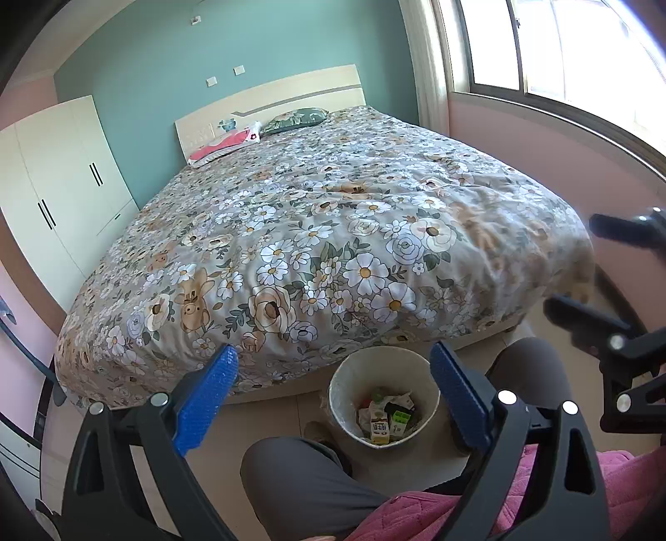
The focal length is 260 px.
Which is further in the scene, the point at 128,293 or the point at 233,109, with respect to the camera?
the point at 233,109

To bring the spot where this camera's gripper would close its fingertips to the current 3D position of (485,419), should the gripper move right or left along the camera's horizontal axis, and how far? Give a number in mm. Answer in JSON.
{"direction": "right", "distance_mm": 48}

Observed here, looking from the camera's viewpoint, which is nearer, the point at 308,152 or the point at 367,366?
the point at 367,366

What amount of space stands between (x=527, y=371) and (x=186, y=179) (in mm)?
2034

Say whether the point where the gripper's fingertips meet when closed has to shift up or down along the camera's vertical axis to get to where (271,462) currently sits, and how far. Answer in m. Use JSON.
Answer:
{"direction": "down", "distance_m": 0.236}

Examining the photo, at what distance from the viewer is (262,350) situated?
450 mm

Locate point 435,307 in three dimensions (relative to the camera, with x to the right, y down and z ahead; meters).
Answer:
(0.189, 0.059, 0.457)

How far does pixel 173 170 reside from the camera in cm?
209.5

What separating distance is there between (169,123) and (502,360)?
2.92 m

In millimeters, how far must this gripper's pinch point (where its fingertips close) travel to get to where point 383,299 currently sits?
311

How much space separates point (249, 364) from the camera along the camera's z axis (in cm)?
48.2

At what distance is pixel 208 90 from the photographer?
65.83 inches

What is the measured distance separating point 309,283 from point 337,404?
30.8 cm

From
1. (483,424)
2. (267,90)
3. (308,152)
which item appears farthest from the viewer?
(267,90)

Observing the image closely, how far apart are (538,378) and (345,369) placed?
433mm

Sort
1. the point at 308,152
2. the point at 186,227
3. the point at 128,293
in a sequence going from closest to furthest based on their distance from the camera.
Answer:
1. the point at 128,293
2. the point at 186,227
3. the point at 308,152

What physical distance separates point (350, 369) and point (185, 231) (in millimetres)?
683

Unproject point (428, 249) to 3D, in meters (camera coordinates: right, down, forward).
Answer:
(0.166, -0.049, 0.434)

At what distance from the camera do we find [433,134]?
39.91 inches

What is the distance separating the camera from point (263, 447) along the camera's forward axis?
0.32 meters

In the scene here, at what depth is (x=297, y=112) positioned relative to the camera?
5.722ft

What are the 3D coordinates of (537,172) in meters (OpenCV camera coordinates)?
(1.186, -0.615, 1.057)

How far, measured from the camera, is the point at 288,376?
1.869 ft

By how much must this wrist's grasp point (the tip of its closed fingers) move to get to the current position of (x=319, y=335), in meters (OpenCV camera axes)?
(-0.029, 0.070, 0.318)

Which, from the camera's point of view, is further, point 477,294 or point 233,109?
point 233,109

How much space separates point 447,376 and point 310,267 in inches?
15.38

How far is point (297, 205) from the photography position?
0.67 metres
